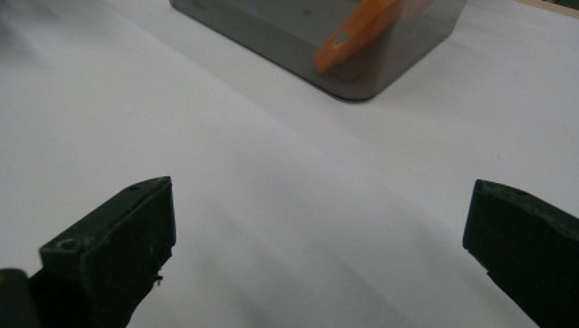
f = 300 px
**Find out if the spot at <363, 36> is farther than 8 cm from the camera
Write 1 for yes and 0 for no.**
1

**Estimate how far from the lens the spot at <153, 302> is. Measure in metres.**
Roughly 0.117 m.

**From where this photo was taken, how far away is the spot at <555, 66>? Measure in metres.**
Roughly 0.238 m.

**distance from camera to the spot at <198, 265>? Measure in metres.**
Roughly 0.127 m.

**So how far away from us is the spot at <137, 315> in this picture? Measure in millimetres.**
Roughly 115 mm.

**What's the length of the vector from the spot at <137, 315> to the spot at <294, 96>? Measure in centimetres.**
Roughly 15.0 cm.

